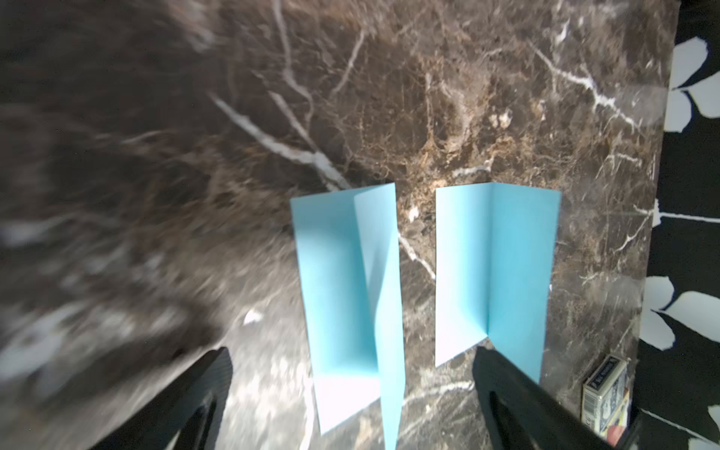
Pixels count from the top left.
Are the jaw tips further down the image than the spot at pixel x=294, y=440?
no

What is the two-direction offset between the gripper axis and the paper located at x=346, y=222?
4 mm left and 27 mm up

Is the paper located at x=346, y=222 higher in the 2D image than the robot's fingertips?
yes

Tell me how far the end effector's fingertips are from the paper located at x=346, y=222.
around 60 mm

